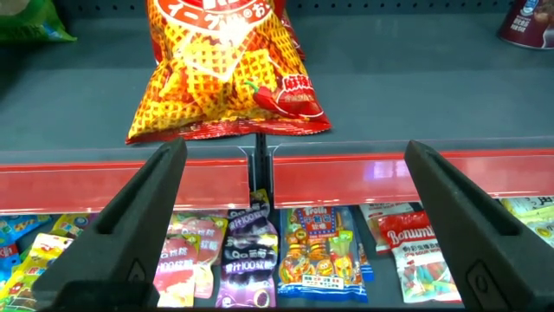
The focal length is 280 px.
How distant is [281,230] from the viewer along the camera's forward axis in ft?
1.793

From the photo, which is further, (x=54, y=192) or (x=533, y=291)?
(x=54, y=192)

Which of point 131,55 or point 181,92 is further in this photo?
point 131,55

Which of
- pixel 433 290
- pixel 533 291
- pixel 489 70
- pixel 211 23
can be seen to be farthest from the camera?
pixel 433 290

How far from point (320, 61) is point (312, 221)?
333mm

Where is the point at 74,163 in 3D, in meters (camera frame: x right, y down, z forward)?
(-0.146, 0.002, 0.206)

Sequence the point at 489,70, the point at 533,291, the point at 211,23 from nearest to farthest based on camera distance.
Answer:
1. the point at 533,291
2. the point at 211,23
3. the point at 489,70

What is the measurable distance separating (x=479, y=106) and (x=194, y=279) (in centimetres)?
47.4

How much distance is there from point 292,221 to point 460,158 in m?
0.383

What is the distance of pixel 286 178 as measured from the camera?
7.90 inches

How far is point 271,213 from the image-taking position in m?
0.589

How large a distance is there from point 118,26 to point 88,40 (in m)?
0.045

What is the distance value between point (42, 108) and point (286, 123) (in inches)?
8.32

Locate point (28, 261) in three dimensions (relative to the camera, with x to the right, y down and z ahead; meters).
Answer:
(-0.450, 0.183, 0.521)

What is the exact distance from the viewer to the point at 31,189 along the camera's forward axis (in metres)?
0.206

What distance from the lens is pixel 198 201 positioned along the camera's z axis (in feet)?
0.679

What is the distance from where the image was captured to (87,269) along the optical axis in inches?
2.63

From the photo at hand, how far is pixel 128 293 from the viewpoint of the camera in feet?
0.202

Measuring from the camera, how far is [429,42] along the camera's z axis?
1.107 ft

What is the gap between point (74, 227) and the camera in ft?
1.817

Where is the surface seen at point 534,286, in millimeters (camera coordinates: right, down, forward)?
(57, 28, 63)

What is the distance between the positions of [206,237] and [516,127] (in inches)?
18.88

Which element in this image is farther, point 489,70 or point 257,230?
point 257,230
